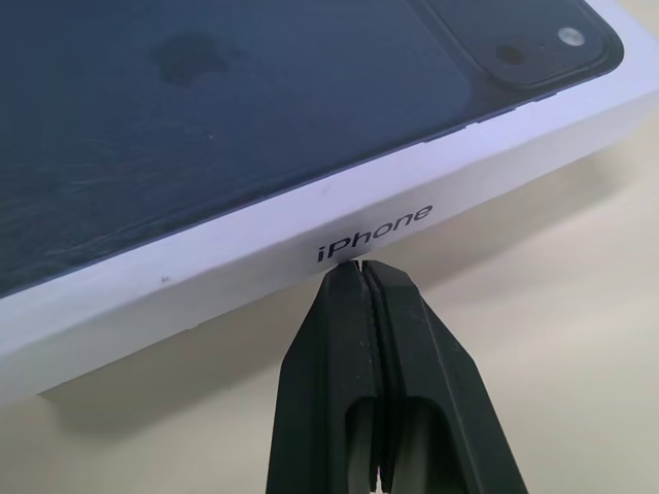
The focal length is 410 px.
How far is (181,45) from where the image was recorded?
0.09 m

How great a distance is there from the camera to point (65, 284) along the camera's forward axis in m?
0.07

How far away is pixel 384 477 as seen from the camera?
6.6 cm

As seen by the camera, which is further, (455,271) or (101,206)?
(455,271)

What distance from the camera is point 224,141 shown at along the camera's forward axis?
83 millimetres

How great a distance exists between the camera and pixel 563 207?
13.7 centimetres

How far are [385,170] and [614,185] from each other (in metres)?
0.11

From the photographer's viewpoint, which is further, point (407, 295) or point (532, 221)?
point (532, 221)

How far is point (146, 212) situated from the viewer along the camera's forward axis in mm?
76

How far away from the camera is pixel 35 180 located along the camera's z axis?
7.8cm

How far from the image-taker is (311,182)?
80mm

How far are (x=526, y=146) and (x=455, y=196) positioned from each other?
0.02 m

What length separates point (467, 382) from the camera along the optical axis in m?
0.06

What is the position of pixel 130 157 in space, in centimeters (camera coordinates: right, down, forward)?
(-3.8, -1.8, 8.0)

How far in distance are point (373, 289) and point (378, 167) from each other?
0.98 inches

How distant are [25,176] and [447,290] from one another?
108 millimetres

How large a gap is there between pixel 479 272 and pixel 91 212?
0.347 ft

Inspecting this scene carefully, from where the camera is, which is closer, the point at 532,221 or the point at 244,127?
the point at 244,127

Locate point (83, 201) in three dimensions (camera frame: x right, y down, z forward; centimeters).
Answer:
(-4.6, -0.9, 7.7)

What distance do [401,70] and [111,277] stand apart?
0.07m

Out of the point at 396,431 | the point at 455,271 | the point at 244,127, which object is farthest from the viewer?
the point at 455,271

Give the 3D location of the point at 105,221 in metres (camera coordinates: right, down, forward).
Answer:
(-0.040, -0.005, 0.075)

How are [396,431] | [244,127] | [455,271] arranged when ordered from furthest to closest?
[455,271]
[244,127]
[396,431]
